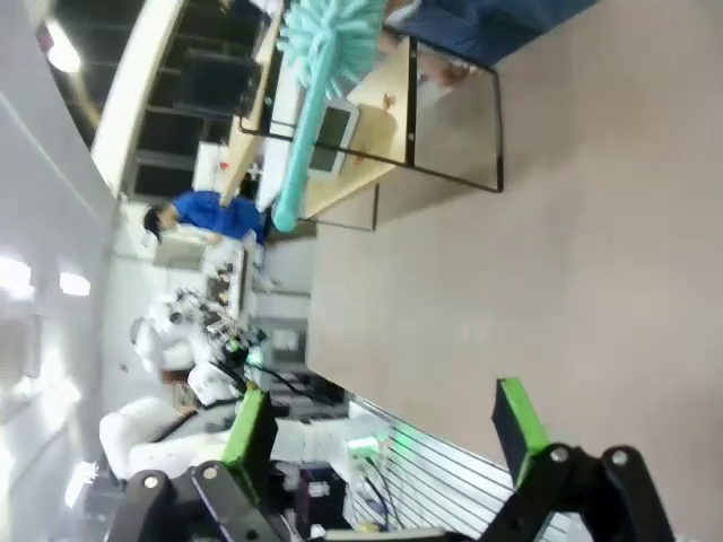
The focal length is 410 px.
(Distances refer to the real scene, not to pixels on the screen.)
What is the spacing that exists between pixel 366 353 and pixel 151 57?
6.598 m

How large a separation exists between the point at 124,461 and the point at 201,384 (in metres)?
0.400

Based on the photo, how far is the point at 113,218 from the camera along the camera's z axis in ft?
17.991

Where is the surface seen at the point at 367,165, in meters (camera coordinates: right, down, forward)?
(0.009, -0.166, 0.574)

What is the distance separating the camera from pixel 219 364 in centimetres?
113.5

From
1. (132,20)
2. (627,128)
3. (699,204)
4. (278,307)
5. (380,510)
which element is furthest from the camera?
(132,20)

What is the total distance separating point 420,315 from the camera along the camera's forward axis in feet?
2.302

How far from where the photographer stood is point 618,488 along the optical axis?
0.267 feet

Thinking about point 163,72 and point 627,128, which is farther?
point 163,72

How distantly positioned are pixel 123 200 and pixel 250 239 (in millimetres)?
4573

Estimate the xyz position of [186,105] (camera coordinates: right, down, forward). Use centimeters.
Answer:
(-22.0, -21.9, 44.5)

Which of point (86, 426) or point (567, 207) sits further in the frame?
point (86, 426)

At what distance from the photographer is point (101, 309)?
525.9 cm

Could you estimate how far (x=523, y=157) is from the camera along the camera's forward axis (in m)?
0.506

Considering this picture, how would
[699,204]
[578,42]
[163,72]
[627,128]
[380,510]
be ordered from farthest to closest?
[163,72] > [380,510] > [578,42] > [627,128] > [699,204]

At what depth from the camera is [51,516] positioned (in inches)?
99.93

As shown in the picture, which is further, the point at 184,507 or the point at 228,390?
the point at 228,390

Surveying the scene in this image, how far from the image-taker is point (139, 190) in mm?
5802

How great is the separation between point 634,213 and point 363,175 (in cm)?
37.6

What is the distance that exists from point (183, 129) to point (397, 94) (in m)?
6.730

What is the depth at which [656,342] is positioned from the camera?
31.6 centimetres

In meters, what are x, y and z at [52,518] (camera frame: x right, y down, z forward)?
(-2.971, 2.300, 2.559)

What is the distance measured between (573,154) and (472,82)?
273mm
